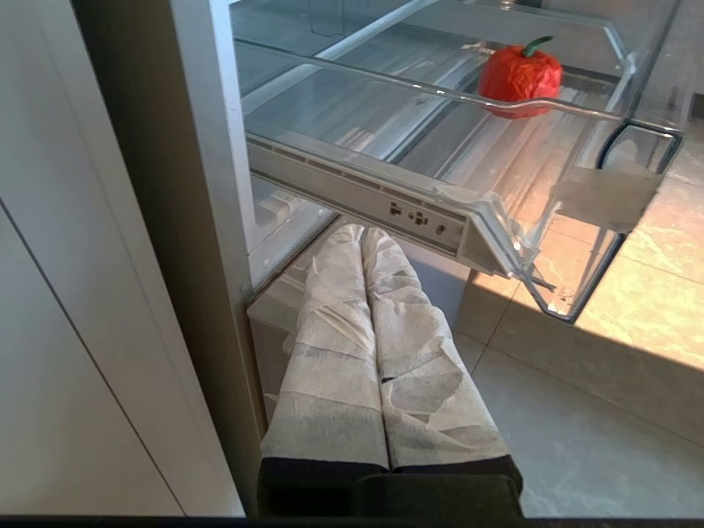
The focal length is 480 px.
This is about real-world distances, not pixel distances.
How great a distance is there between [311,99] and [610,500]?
111.4 cm

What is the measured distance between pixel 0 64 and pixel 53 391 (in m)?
0.187

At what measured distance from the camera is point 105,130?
0.786 ft

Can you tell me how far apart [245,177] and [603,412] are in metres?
1.249

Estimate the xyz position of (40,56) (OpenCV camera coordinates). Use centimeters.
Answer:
(-13.4, -8.9, 19.6)

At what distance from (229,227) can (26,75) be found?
6.43 inches

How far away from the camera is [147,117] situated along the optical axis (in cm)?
27.2

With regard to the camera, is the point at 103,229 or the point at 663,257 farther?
the point at 663,257

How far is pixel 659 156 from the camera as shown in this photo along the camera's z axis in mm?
232

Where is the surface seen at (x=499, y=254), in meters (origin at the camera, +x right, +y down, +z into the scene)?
(0.094, -0.006, 0.316)

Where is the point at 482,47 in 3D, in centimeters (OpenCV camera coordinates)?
(18.2, -30.7, 69.4)

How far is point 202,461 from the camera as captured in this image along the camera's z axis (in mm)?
494

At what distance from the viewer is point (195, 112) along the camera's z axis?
264mm

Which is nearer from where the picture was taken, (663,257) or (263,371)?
(263,371)

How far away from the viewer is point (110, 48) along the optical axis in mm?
248

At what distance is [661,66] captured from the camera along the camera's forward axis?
0.269 metres

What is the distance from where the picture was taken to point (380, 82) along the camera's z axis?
569 millimetres

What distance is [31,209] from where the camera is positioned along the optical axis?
0.219 metres

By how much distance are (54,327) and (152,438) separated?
6.92 inches

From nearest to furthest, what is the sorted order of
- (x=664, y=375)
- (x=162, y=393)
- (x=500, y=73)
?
1. (x=162, y=393)
2. (x=500, y=73)
3. (x=664, y=375)

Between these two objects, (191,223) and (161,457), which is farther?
(161,457)

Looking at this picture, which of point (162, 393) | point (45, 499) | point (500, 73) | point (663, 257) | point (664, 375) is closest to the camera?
point (45, 499)

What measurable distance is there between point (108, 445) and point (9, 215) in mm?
206
